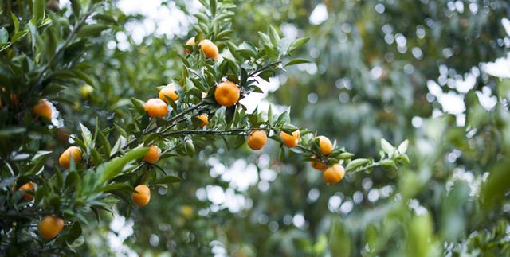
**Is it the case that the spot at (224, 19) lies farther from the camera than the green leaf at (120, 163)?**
yep

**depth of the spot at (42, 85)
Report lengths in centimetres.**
Roughly 117.2 cm.

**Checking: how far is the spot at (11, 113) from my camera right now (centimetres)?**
Around 116.9 cm.

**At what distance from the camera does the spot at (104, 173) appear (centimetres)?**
The depth is 117.2 cm.

